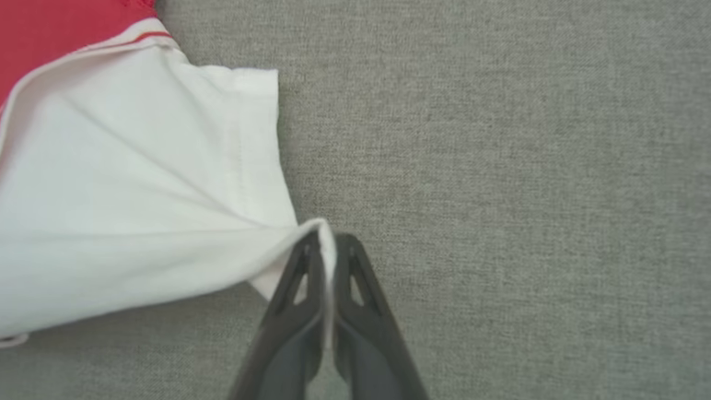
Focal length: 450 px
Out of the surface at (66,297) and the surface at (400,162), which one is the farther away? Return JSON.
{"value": "surface at (400,162)"}
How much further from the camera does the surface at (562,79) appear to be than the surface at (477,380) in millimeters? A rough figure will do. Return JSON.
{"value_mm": 25}
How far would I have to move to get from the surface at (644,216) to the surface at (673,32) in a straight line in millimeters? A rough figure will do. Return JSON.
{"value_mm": 73}
